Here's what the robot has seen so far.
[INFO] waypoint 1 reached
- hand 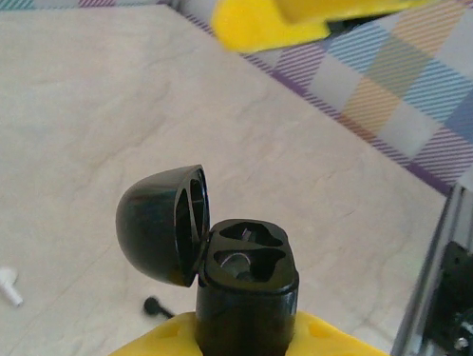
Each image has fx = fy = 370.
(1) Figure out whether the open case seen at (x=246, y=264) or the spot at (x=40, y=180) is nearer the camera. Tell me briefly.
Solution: The open case seen at (x=246, y=264) sits closer.
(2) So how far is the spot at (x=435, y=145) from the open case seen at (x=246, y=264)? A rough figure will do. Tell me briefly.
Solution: About 74 centimeters apart.
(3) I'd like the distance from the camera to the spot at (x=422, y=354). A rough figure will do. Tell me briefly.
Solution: I'd estimate 37 centimeters.
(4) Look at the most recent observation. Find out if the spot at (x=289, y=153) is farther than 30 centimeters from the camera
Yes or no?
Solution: yes
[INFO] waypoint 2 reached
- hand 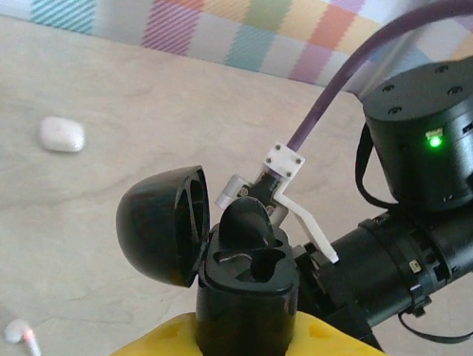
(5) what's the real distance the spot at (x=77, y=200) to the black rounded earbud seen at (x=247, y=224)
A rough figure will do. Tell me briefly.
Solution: Estimated: 34 centimeters.
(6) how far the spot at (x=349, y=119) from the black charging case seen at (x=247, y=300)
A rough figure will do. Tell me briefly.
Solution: That's roughly 83 centimeters.
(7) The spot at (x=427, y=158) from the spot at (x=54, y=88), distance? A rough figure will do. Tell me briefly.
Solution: I get 46 centimeters.
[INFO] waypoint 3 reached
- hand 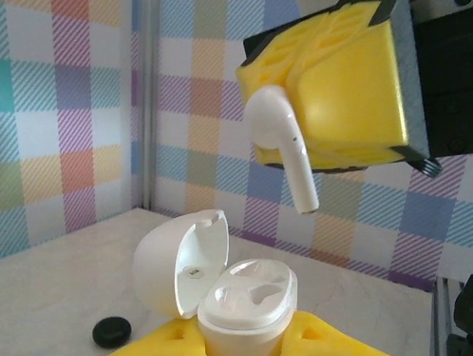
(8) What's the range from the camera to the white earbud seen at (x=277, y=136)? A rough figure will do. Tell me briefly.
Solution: It's 9 centimeters away.
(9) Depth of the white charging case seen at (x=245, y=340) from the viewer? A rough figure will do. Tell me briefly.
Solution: 7 centimeters from the camera.
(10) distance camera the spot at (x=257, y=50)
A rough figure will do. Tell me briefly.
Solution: About 14 centimeters.
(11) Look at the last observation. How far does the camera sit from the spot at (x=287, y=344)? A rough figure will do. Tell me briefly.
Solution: Close to 7 centimeters.
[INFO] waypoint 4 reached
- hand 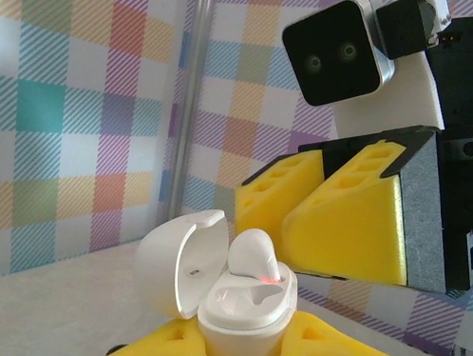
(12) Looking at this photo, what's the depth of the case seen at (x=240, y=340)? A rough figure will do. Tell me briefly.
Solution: The case seen at (x=240, y=340) sits about 7 centimeters away.
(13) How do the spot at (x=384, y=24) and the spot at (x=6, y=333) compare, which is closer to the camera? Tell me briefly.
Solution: The spot at (x=384, y=24), it seems.
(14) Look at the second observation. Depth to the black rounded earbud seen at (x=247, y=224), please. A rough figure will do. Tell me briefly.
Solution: Approximately 9 centimeters.
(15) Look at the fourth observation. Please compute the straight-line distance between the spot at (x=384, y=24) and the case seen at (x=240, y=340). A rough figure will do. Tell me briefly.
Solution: Straight line: 14 centimeters.
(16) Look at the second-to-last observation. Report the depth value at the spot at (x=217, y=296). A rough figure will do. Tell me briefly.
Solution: 8 centimeters.
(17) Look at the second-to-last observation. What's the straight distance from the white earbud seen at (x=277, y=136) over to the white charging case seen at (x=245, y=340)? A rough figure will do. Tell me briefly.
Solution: That's roughly 5 centimeters.
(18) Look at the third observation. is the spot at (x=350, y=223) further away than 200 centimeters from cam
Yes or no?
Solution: no
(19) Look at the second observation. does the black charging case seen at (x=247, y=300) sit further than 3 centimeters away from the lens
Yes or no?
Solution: yes
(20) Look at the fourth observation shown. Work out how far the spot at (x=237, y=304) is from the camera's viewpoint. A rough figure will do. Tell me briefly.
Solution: Approximately 8 centimeters.
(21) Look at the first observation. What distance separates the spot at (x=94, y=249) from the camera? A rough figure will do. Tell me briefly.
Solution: About 33 centimeters.
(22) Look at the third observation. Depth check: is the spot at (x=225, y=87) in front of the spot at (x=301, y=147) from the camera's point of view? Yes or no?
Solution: no
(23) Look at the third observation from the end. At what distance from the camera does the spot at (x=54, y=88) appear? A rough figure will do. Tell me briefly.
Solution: Estimated at 49 centimeters.
